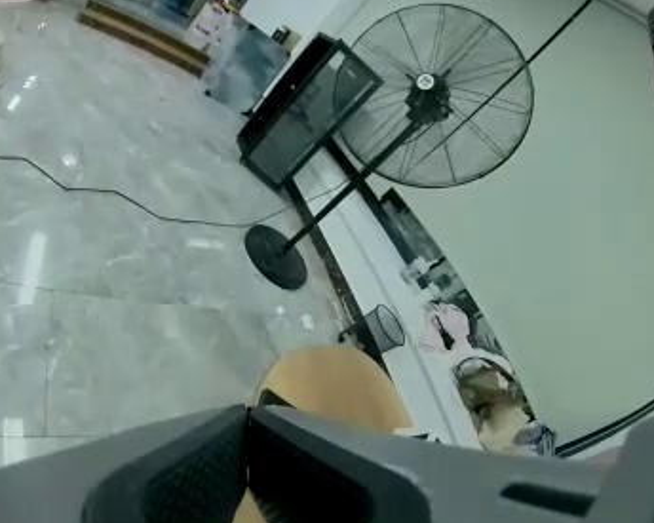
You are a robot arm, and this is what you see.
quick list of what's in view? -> A black pedestal fan, a dark-framed cabinet with a glass-like panel, a small bin, a round wooden surface, a cable across a shiny tiled floor, and a ledge with assorted items on it.
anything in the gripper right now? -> nothing that I can see
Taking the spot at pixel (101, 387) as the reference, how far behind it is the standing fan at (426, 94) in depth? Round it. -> Roughly 51 centimeters.
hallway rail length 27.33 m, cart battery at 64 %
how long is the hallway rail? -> The hallway rail is 27.33 m long.
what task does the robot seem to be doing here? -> unclear, no task is obvious
